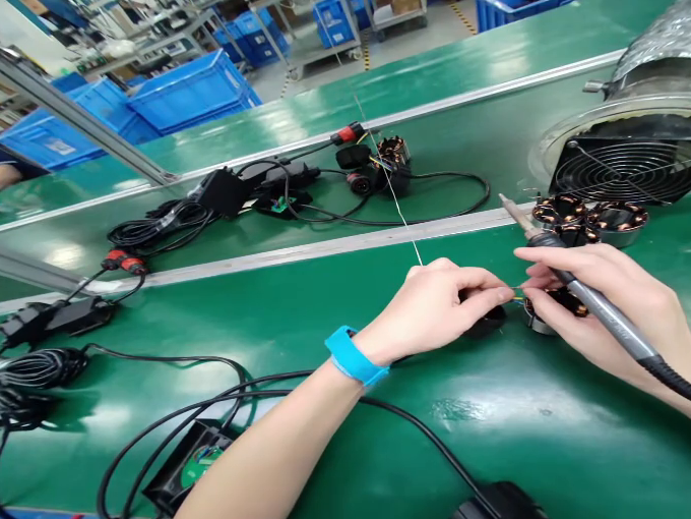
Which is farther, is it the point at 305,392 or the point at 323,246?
the point at 323,246

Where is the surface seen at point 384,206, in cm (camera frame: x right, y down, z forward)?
(6.7, -11.3, 52.9)

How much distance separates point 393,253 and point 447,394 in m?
0.244

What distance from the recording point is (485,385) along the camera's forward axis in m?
0.277

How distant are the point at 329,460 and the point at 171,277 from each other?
1.623 feet

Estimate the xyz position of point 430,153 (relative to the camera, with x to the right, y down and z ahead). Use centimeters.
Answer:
(15.9, -25.3, 59.4)

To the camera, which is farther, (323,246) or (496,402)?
(323,246)

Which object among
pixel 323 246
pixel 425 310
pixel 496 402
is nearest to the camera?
pixel 425 310

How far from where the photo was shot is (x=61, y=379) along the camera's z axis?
51.1 cm

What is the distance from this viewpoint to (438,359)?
0.314m

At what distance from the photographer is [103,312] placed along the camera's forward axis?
582 mm

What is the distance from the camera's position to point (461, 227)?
1.392 feet

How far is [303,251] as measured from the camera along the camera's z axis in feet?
1.715

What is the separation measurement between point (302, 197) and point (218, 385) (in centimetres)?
43.3

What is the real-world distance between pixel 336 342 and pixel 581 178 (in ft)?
1.055

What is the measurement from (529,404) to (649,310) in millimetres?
158

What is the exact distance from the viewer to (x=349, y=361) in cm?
22.6

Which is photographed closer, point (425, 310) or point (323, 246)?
point (425, 310)

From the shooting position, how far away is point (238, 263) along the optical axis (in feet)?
1.865

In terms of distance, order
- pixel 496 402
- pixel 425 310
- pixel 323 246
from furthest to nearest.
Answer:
1. pixel 323 246
2. pixel 496 402
3. pixel 425 310

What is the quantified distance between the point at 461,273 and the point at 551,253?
6.6cm

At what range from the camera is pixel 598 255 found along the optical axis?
0.188 m

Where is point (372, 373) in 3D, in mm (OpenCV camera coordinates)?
(21, 111, 224)
